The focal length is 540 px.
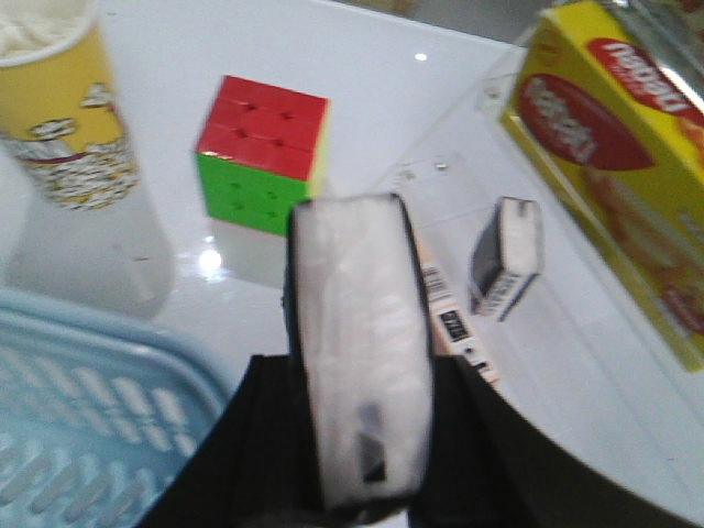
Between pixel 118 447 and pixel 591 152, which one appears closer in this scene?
pixel 591 152

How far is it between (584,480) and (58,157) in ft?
1.333

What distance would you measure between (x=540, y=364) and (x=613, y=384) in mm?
62

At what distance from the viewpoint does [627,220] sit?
29.2cm

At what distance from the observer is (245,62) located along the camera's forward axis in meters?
0.579

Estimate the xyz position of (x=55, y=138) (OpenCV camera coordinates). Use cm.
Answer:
(-19.9, -7.7, 37.1)

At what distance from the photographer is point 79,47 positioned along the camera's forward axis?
13.20 inches

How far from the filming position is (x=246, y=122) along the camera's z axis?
418mm

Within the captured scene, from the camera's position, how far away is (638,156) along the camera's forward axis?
273mm

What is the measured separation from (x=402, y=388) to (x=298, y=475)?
0.79 inches

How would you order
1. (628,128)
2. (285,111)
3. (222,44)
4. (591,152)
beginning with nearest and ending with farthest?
(628,128) → (591,152) → (285,111) → (222,44)

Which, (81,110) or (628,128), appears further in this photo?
(81,110)

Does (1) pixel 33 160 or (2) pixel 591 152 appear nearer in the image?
(2) pixel 591 152

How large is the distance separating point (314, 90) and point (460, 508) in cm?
53.9

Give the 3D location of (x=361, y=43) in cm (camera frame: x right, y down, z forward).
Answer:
(1.5, -23.6, 61.8)

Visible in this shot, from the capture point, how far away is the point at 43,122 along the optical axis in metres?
0.353

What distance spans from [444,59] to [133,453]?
1.669ft

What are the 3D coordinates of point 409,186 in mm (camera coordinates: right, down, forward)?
(60, -63, 526)

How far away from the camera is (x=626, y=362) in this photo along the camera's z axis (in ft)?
1.532

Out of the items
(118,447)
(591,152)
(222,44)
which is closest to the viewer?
(591,152)

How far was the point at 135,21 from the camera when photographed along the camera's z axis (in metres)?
0.584

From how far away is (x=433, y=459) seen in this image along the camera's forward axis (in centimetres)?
8.3
